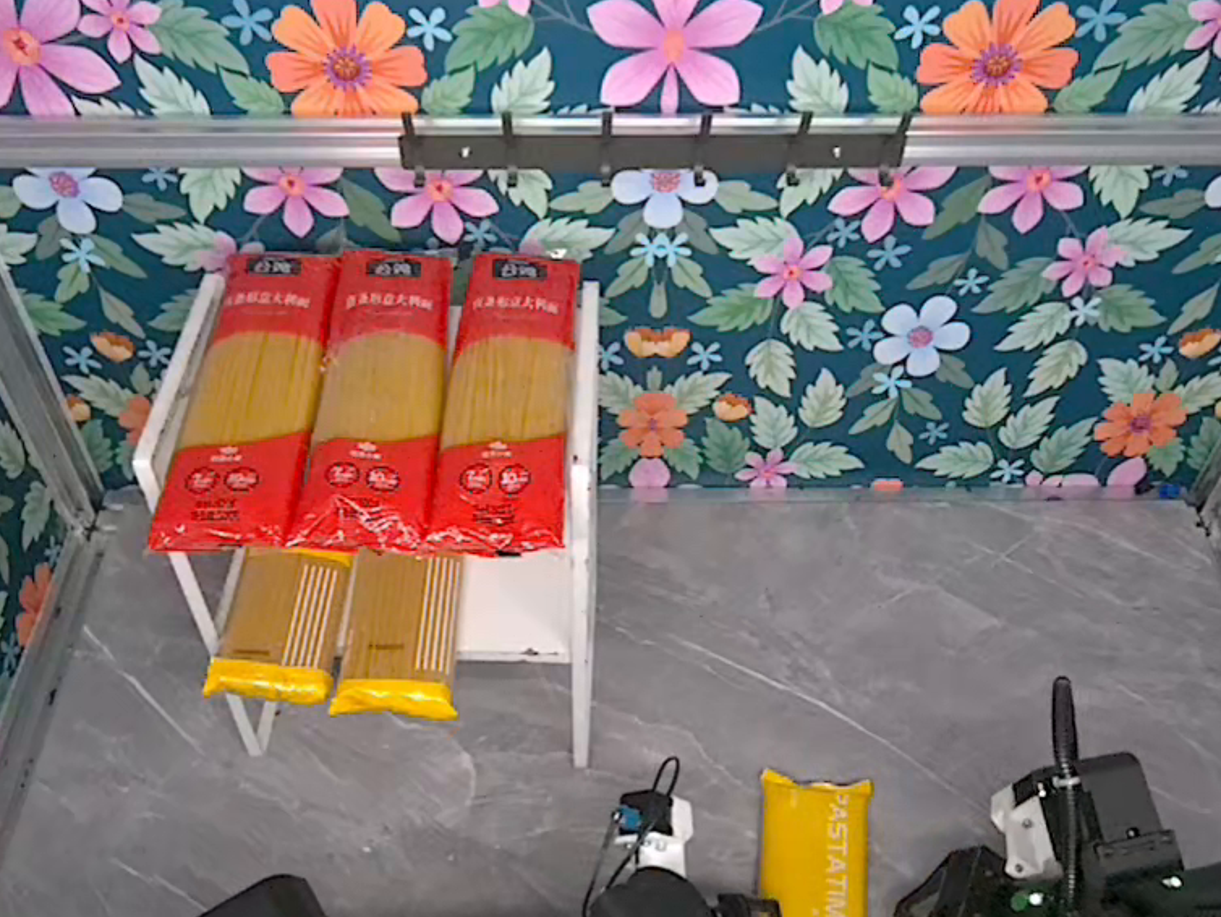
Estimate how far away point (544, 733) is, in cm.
105.9
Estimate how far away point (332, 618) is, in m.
0.914
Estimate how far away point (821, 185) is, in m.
1.006
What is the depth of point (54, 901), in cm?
96.2
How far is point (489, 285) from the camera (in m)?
0.869
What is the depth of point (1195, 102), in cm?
94.0
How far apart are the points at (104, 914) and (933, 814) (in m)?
0.687
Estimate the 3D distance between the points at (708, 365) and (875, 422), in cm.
19.1
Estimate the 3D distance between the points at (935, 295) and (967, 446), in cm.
19.8
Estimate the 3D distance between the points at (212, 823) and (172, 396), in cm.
38.6
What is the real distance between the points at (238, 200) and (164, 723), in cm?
46.3
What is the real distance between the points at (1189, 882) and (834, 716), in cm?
42.8
